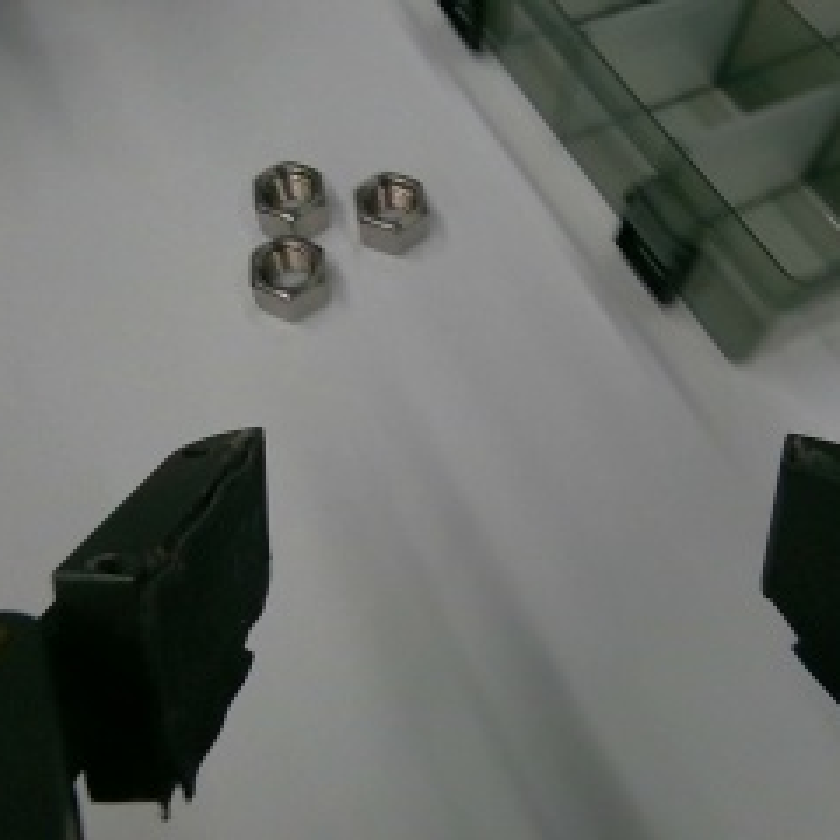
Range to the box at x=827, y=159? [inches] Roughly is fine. roughly 9 inches
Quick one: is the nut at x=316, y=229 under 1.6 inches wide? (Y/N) Y
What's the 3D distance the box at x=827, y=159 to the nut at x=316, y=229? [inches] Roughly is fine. roughly 6 inches
